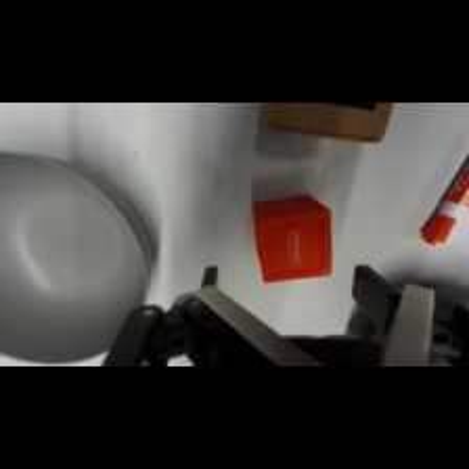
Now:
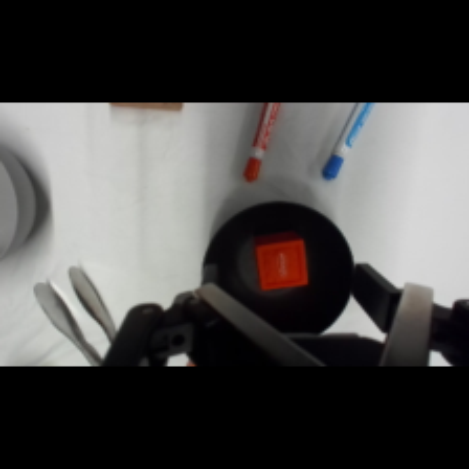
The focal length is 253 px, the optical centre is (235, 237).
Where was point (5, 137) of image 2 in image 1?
[102, 159]
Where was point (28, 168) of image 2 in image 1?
[132, 205]
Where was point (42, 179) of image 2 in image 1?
[152, 220]
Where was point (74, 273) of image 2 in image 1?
hidden
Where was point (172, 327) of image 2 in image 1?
on the gripper
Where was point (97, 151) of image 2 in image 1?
[232, 189]
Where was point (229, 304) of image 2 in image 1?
on the gripper
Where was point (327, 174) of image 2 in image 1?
out of view
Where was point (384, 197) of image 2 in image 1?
out of view
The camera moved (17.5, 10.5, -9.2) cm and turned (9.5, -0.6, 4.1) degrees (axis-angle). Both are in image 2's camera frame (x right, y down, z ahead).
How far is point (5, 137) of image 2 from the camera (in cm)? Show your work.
In image 1: (102, 159)
Lens distortion: small
Without the rotation = (102, 159) rotated by (-9.5, 0.6, -4.1) degrees = (106, 212)
Shift in x = 106 - 5 = 101 px
Pixels from centre = 106 - 235 = -129 px
Depth = (focal length * move right - pixels from centre * move ahead) / shift = (253 * 17.5 - (-129) * (-9.2)) / 101 = (4427.5 - 1186.8) / 101 = 3240.7 / 101 = 32.1 cm
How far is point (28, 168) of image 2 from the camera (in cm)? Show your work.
In image 1: (132, 205)
Lens distortion: small
Without the rotation = (132, 205) rotated by (-9.5, 0.6, -4.1) degrees = (135, 254)
Shift in x = 135 - 28 = 107 px
Pixels from centre = 135 - 235 = -100 px
Depth = (focal length * move right - pixels from centre * move ahead) / shift = (253 * 17.5 - (-100) * (-9.2)) / 107 = (4427.5 - 920) / 107 = 3507.5 / 107 = 32.8 cm
